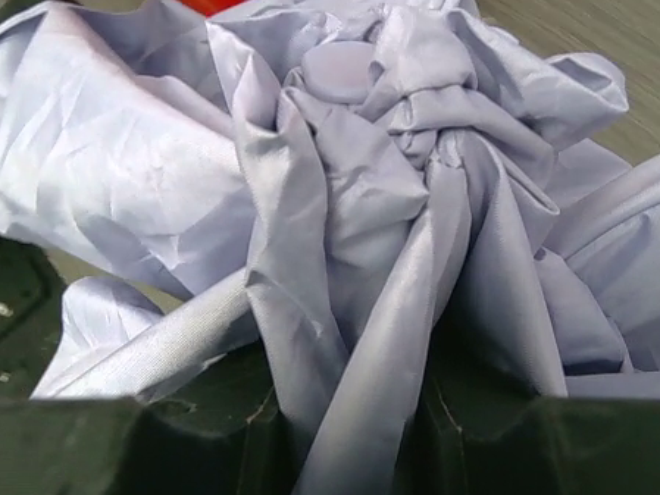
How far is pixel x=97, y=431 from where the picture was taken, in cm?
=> Maybe 3.4 cm.
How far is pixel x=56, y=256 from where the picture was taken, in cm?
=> Maybe 48.3 cm.
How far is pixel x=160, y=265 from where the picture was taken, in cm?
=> Maybe 12.0 cm.
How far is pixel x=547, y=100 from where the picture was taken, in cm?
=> Maybe 9.8 cm.
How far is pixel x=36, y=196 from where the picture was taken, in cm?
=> Maybe 13.1 cm.
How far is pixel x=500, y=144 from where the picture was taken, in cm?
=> Maybe 9.8 cm.
